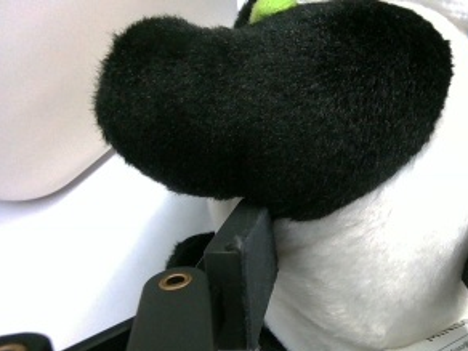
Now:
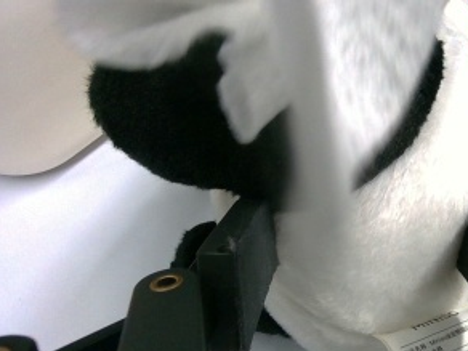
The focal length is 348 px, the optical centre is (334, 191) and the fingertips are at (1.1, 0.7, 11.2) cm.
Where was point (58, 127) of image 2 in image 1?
[58, 153]
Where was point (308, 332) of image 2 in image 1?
[314, 348]
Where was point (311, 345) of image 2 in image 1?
out of view
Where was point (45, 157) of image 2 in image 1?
[46, 182]
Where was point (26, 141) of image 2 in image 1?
[27, 169]
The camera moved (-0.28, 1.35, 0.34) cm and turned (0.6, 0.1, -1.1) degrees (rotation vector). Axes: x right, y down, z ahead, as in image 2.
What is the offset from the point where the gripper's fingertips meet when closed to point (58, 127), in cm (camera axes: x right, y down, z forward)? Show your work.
Match in image 1: (58, 153)
Lens distortion: small
Corrected for the turn = (58, 153) rotated by (-0.6, -0.1, 1.1) degrees = (58, 151)
Disparity in y = 151 - 127 = 24 px
Pixels from centre = 151 - 191 = -40 px
Depth = (focal length × move down - pixels from centre × move ahead) / disparity = (348 × 1.35 - (-40) × 0.34) / 24 = (469.8 - (-13.6)) / 24 = 483.4 / 24 = 20.1 cm
Right of the camera ≈ -16.1 cm
Down from the camera ≈ -3.8 cm
Offset = (right, down, depth) - fingertips = (-16.1, -3.8, 20.1) - (1.1, 0.7, 11.2) = (-17.2, -4.5, 8.9) cm
Is that point where the fingertips would close? no
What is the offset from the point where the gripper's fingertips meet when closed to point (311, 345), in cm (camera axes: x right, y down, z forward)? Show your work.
Match in image 1: out of view, so can't triangulate
Estimated depth ≈ 10.7 cm
Right of the camera = (x - centre x) × depth / focal length = (311 - 334) × 10.7 / 348 = -0.7 cm
Down from the camera = (y - centre y) × depth / focal length = (345 - 191) × 10.7 / 348 = 4.7 cm
Offset = (right, down, depth) - fingertips = (-0.7, 4.7, 10.7) - (1.1, 0.7, 11.2) = (-1.8, 4.0, -0.5) cm
Is that point where the fingertips would close? no
